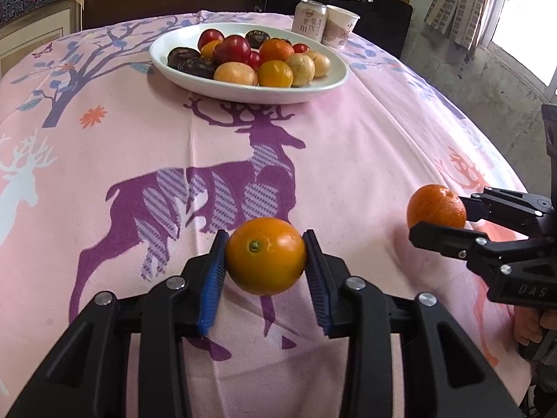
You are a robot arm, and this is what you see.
If the gripper ignored the item closer to the image's bottom edge, which of the smooth yellow-orange fruit at pixel (264, 249) or the paper cup would it pick?
the paper cup
Pulled directly away from the camera, would the paper cup lead the way ahead of the smooth yellow-orange fruit at pixel (264, 249)?
yes
Suppose a cable pulls the smooth yellow-orange fruit at pixel (264, 249) and the paper cup toward the lens at the same speed. Does the smooth yellow-orange fruit at pixel (264, 249) arrive first?
yes
